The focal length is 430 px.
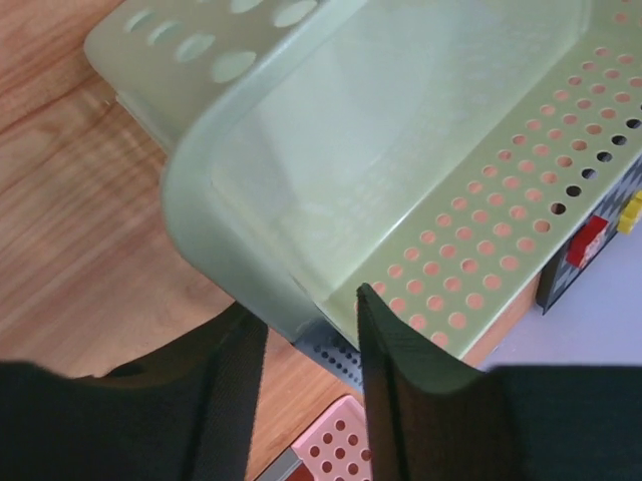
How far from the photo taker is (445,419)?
0.047 metres

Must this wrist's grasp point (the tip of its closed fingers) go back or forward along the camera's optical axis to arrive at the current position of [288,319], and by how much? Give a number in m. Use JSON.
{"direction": "back", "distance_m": 0.028}

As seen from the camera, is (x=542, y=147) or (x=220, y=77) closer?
(x=220, y=77)

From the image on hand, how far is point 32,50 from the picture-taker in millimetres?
113

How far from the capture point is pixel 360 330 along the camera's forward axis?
0.125 m

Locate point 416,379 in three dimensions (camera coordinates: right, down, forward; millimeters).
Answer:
(16, 23, 70)

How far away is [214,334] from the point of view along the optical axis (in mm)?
98

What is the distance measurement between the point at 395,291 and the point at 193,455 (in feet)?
0.628

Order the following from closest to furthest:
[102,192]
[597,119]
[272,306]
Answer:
[272,306] < [102,192] < [597,119]

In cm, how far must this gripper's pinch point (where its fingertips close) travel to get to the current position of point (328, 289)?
10.7

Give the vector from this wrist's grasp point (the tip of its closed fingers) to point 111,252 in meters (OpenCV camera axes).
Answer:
(-0.073, -0.014, 0.009)

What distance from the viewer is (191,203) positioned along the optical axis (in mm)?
81

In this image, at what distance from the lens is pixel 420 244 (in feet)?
0.832

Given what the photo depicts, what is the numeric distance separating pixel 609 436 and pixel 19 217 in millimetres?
153

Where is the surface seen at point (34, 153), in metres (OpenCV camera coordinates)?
(-0.083, -0.025, 0.125)

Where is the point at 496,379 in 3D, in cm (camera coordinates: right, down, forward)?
(1.4, 1.1, 3.5)

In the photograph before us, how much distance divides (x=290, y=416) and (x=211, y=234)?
272 millimetres

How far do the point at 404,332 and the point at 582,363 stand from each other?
2.141 ft

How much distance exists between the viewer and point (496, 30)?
224mm

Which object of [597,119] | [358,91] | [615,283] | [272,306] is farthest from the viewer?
[615,283]

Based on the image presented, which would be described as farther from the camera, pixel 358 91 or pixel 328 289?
pixel 328 289

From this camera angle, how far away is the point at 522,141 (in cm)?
25.9

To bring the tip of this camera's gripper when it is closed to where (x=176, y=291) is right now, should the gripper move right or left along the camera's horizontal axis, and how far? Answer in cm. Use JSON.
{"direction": "left", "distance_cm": 6.0}

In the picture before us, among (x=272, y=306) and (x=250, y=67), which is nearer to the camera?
(x=250, y=67)

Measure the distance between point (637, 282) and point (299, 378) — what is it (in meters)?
0.622

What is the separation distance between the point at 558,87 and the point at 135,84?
26.6 cm

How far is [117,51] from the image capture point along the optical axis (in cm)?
10.5
